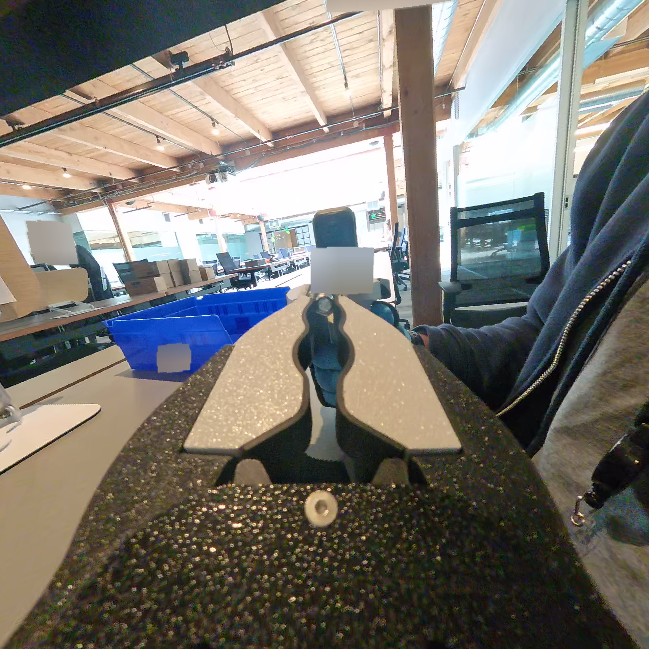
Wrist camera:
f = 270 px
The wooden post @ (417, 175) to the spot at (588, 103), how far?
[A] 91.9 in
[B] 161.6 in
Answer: [B]
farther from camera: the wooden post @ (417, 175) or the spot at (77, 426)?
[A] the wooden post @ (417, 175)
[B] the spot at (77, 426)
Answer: [A]
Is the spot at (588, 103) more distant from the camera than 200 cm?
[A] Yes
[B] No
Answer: [A]
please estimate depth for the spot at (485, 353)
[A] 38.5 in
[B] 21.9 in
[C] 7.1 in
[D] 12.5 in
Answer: [D]
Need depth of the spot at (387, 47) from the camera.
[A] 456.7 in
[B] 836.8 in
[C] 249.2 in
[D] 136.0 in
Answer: [D]
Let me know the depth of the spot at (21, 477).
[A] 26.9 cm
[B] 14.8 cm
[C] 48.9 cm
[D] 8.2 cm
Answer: [A]
